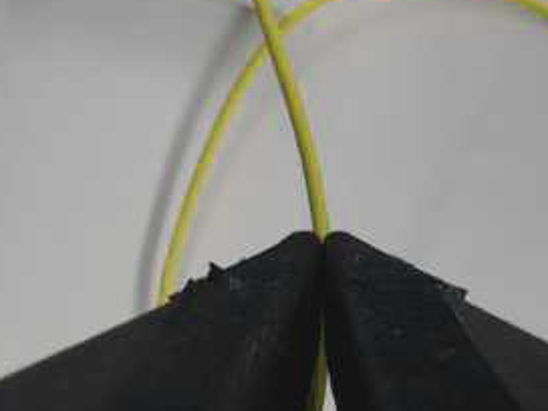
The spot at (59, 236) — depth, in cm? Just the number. 25.5
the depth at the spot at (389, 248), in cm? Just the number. 26.0
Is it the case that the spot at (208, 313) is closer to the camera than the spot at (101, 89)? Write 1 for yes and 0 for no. 1
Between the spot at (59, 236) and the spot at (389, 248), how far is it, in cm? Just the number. 6.6
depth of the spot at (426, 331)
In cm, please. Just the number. 10.9
